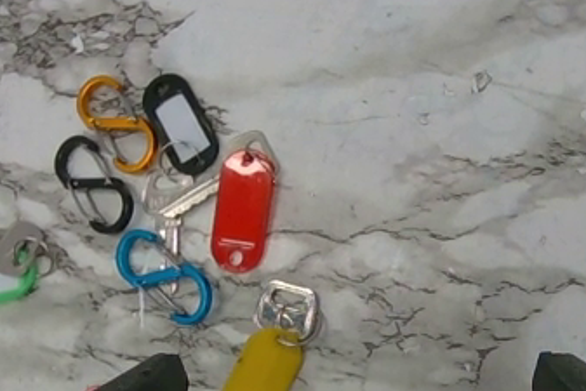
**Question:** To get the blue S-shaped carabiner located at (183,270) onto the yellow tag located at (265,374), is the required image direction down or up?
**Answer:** Down.

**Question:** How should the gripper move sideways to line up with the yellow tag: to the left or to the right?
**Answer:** Left.

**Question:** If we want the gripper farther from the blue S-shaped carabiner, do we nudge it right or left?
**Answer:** Right.

